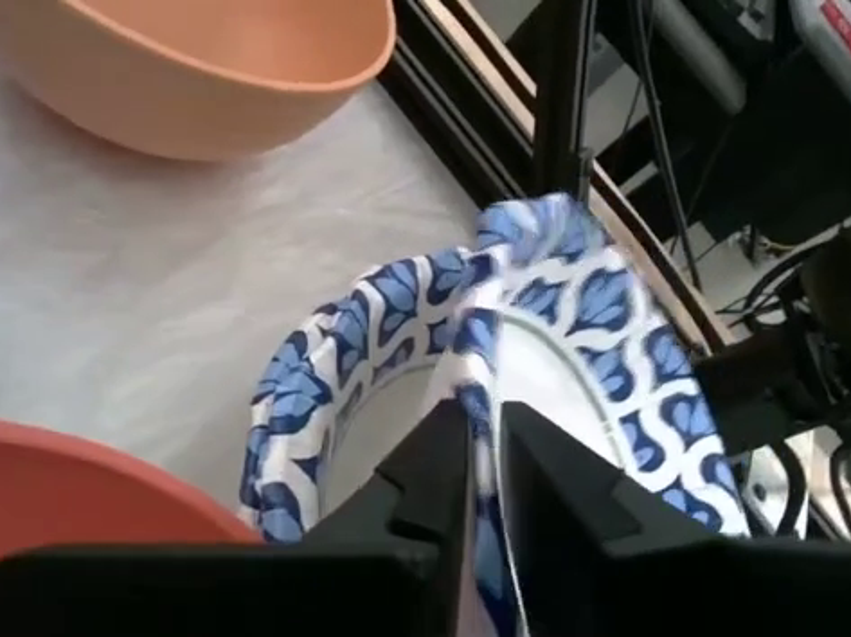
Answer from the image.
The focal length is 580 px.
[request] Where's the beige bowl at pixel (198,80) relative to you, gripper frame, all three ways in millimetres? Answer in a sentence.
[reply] Travel 71 millimeters to the left, 63 millimeters up and 71 millimeters forward.
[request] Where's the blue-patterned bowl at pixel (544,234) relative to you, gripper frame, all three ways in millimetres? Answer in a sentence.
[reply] Travel 20 millimeters to the right, 26 millimeters up and 51 millimeters forward.
